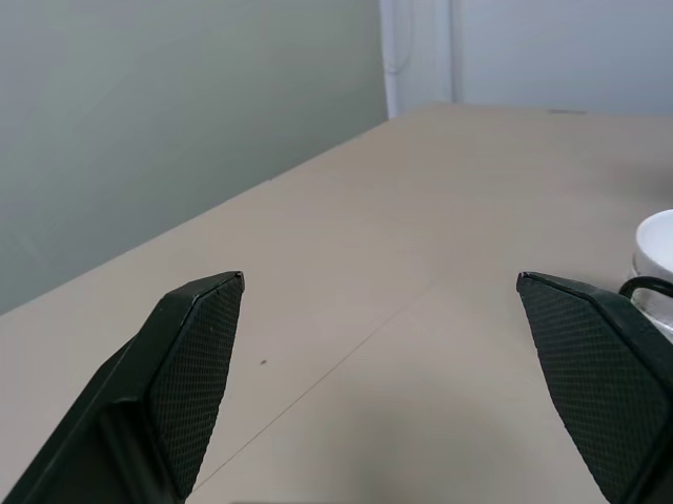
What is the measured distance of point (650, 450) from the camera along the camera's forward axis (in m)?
0.06

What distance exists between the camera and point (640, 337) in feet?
0.21

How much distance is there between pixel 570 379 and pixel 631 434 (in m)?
0.02

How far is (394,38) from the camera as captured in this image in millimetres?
1032

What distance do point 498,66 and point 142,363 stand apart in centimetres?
107.2

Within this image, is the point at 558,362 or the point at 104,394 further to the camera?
the point at 558,362

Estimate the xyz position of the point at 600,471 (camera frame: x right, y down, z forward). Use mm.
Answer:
(45, 38, 71)

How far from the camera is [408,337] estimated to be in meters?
0.36

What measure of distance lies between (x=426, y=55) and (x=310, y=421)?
96.5 centimetres

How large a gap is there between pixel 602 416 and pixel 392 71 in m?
1.12

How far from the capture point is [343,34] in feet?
3.15

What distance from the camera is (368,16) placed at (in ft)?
3.22

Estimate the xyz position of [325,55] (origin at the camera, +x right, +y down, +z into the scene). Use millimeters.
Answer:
(-28, -460, 951)

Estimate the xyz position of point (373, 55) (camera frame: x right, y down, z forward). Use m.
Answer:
(0.089, -0.497, 1.027)

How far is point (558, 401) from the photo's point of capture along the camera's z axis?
8.5 centimetres

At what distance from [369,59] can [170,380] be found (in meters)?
1.09

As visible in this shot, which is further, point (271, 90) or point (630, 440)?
point (271, 90)

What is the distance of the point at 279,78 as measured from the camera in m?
0.90

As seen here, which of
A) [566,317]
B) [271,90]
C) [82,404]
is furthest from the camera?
[271,90]

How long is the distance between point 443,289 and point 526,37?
2.489 feet

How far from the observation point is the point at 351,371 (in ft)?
1.13

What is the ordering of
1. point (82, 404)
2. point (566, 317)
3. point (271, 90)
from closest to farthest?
point (82, 404), point (566, 317), point (271, 90)
